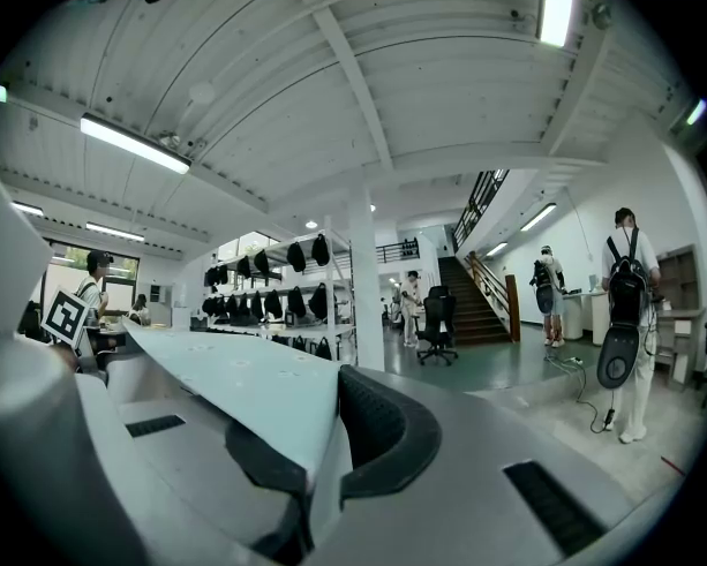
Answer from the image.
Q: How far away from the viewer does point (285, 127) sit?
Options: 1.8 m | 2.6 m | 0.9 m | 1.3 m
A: 1.3 m
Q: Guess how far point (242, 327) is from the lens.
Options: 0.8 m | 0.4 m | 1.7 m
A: 1.7 m
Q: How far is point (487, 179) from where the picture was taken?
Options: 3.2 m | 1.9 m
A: 3.2 m
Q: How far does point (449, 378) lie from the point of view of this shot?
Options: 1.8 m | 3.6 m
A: 1.8 m
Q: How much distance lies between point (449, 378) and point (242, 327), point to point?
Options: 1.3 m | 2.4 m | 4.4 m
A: 2.4 m
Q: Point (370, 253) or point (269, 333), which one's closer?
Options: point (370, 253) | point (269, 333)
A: point (269, 333)
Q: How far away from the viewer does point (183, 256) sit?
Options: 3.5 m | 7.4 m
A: 3.5 m
